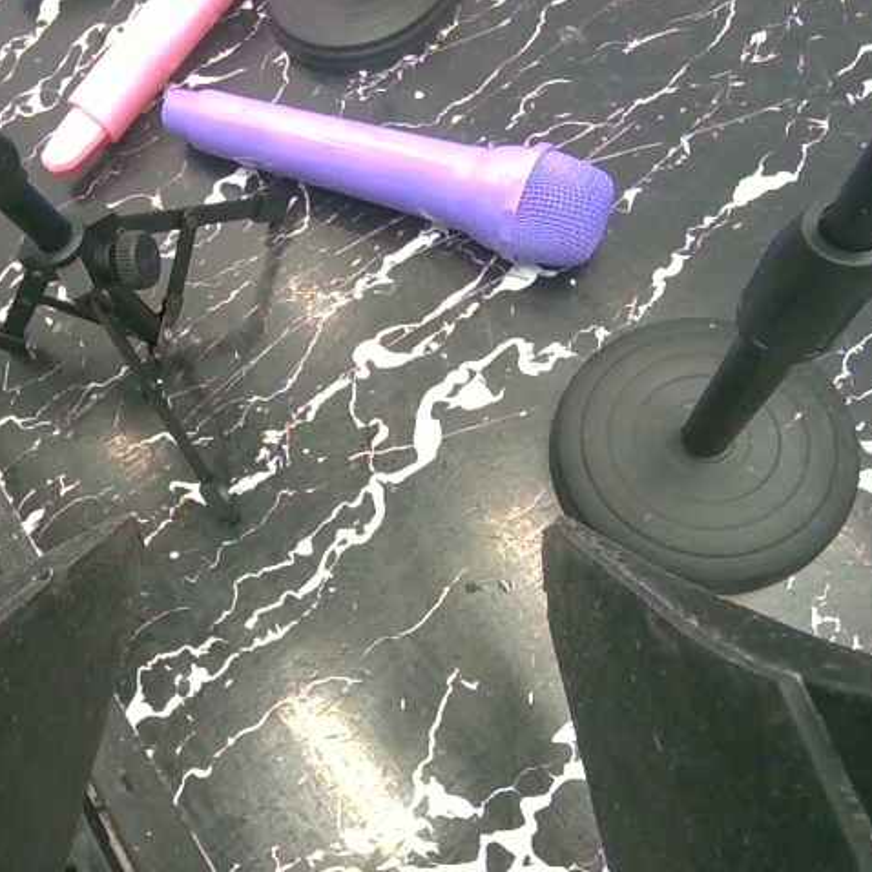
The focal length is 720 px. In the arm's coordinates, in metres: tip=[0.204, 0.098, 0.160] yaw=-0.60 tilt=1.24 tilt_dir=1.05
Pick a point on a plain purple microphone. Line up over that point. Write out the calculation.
Plain purple microphone: pixel (537, 205)
Where the gripper would land: (420, 623)
Gap right in the picture: about 0.058 m
Gap up in the picture: about 0.155 m
Picture right, in the arm's axes = (cos(yaw), sin(yaw)) = (cos(-0.60), sin(-0.60)) = (0.825, -0.565)
Picture up, in the arm's axes = (-sin(yaw), cos(yaw)) = (0.565, 0.825)
Move = gap right * picture right + gap up * picture up = 0.058 * (0.825, -0.565) + 0.155 * (0.565, 0.825) = (0.135, 0.095) m
Target = tip + move = (0.204, 0.098) + (0.135, 0.095) = (0.339, 0.193) m
Length of the move = sqrt(0.135^2 + 0.095^2) = 0.165 m
Lined up before moving (within 0.02 m)? 0.165 >= 0.02, so no
